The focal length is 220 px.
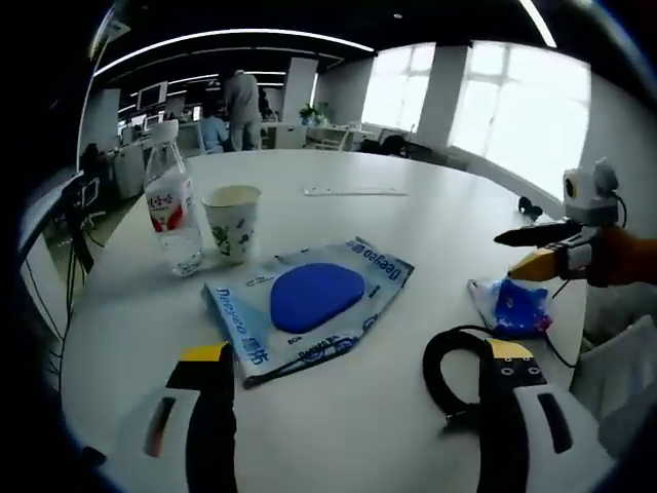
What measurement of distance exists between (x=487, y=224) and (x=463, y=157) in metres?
2.344

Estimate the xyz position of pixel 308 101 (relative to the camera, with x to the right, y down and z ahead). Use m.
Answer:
(-1.060, -3.884, 4.495)

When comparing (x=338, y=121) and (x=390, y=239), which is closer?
(x=390, y=239)

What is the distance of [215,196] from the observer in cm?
22.2

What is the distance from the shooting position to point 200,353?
0.079 meters

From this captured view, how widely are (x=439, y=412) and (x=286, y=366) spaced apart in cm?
13.5

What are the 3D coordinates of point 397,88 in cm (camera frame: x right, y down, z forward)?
(84.7, -291.5, 298.0)

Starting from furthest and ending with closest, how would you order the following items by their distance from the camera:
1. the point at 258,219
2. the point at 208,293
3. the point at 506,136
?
the point at 506,136
the point at 258,219
the point at 208,293

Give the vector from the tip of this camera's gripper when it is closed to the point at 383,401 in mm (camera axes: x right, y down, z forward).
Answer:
(30, 69, 21)

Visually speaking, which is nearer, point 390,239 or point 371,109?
point 390,239

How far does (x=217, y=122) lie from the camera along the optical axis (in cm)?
167.1

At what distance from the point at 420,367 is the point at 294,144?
3227 millimetres

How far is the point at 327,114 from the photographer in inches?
197.22

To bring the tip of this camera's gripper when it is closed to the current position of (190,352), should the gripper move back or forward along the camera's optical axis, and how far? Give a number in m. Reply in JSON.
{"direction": "back", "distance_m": 0.046}

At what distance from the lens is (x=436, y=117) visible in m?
2.474

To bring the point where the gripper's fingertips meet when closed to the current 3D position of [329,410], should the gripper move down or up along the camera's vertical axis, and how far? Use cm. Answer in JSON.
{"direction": "down", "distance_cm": 6.8}

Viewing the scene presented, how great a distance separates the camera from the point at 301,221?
358 millimetres

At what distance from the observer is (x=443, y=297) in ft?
0.852

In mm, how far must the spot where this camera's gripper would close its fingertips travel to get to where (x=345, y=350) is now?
64

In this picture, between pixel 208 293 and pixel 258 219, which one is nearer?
pixel 208 293

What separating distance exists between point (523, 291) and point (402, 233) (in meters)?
0.230

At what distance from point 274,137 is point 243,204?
3.069 m

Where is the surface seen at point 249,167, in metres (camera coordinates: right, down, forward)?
(-0.314, -0.268, 0.593)

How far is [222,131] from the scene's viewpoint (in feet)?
5.797

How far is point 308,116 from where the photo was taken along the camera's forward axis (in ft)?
9.318

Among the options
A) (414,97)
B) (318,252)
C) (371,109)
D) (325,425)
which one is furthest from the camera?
(371,109)

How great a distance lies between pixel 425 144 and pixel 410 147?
14.22 inches
